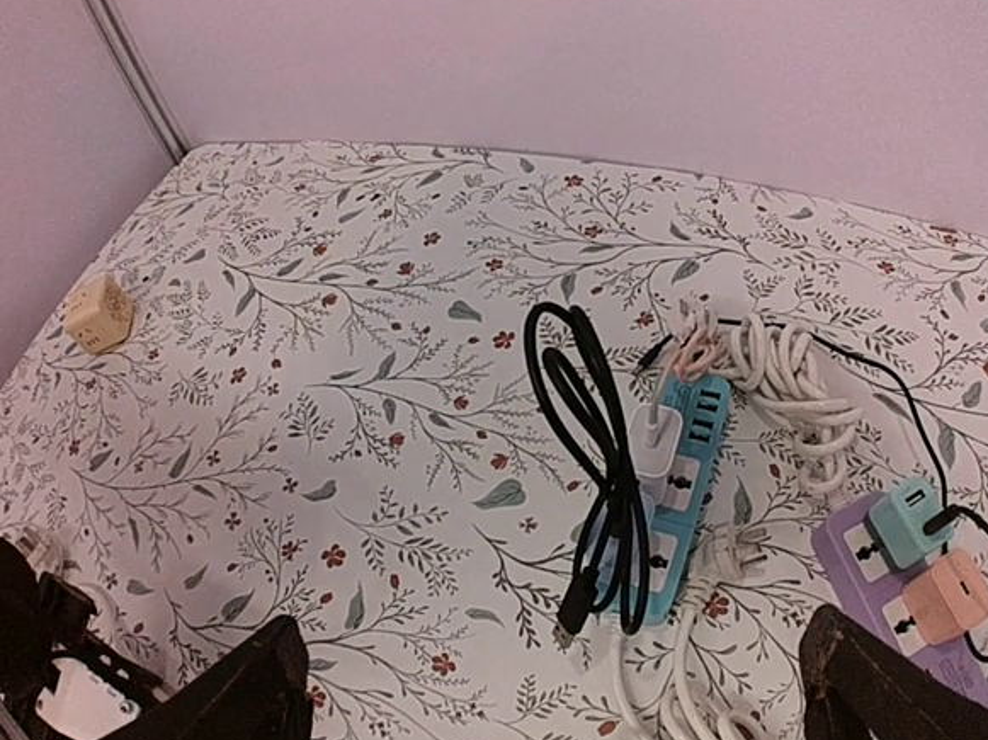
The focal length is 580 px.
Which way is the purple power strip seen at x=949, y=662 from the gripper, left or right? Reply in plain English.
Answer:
With respect to the fingers, the purple power strip seen at x=949, y=662 is located on the right.
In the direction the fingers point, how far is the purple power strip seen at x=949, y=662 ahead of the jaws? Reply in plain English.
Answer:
Counting only the direction the gripper points, the purple power strip seen at x=949, y=662 is ahead of the jaw tips by 7.7 centimetres.
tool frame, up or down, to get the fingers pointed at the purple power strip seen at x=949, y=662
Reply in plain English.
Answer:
To aim directly at the purple power strip seen at x=949, y=662, the end effector must shift, in its own frame, down.
